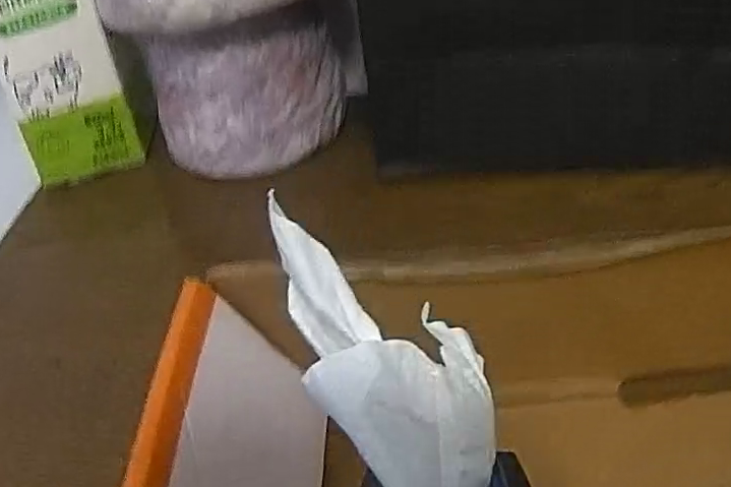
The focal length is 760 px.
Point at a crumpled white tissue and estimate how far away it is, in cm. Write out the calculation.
Location: (413, 407)
Edge pixels: (347, 438), (490, 391)
Size in pixels = √((490 - 347)² + (438 - 391)²) = 151 px
Physical size ≈ 2.8 cm
Depth = focal length × physical size / size in pixels = 760 × 2.8 / 151 = 14.1 cm
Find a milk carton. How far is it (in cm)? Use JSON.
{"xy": [32, 10], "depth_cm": 35.1}
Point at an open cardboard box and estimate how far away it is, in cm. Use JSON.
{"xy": [657, 336], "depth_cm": 25.1}
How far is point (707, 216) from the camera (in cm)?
34.4
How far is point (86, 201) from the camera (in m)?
0.404
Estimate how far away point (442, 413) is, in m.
0.131
